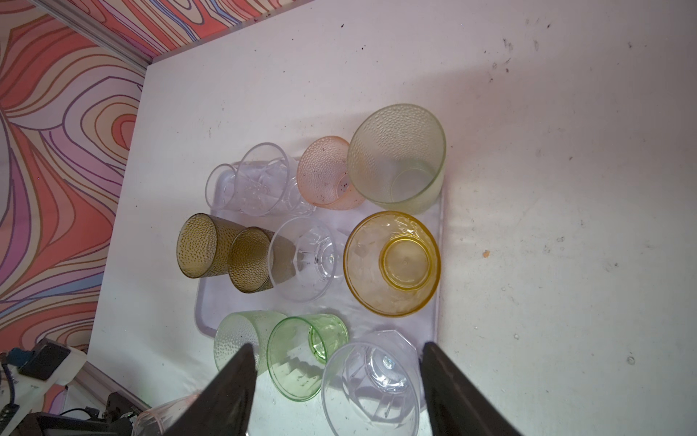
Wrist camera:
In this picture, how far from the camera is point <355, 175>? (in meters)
I'd say 0.212 m.
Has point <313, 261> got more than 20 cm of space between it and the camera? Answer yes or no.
yes
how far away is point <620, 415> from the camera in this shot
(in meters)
Its depth is about 0.198 m.
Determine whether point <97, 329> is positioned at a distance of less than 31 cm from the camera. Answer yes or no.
no
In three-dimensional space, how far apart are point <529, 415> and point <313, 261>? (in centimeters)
About 26.0 cm, straight-line.
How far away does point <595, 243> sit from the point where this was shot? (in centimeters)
22.0 cm, roughly.
